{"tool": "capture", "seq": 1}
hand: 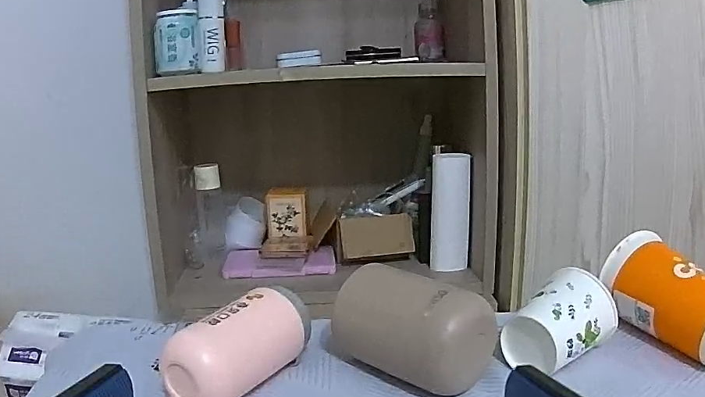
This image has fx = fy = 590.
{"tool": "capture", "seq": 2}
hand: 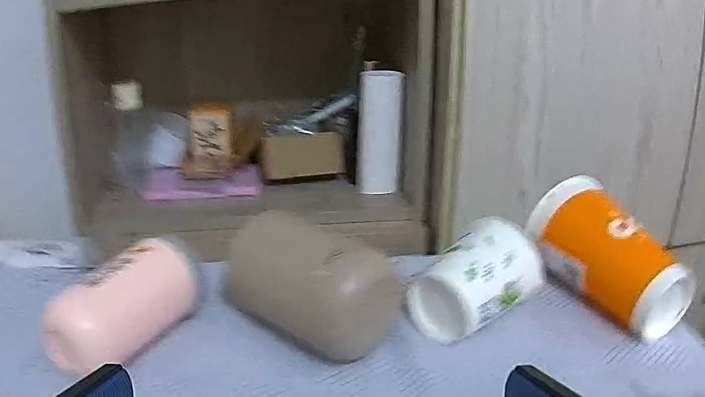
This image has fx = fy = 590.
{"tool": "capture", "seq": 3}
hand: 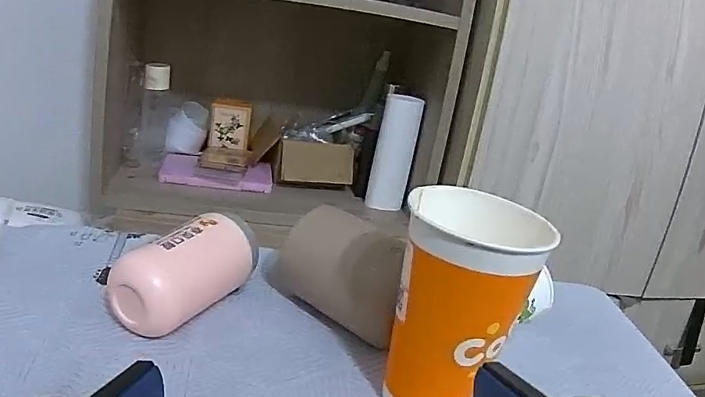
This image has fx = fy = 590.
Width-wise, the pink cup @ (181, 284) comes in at 0.061 m.
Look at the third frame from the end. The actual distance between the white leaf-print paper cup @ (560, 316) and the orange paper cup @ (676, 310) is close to 0.115 m.
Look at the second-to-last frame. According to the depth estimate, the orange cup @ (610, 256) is 0.398 m from the camera.
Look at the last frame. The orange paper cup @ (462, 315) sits 0.304 m from the camera.
